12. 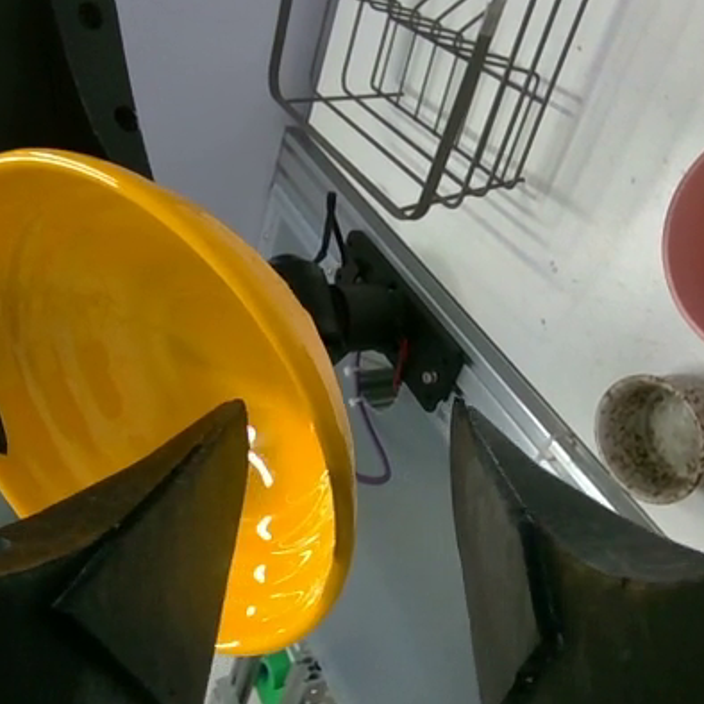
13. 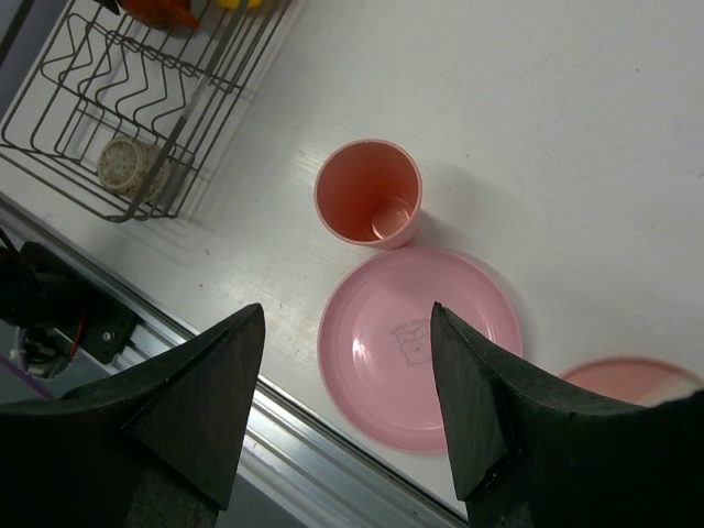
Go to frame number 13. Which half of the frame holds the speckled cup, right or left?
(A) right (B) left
(B) left

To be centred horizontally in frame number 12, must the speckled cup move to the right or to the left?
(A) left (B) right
(A) left

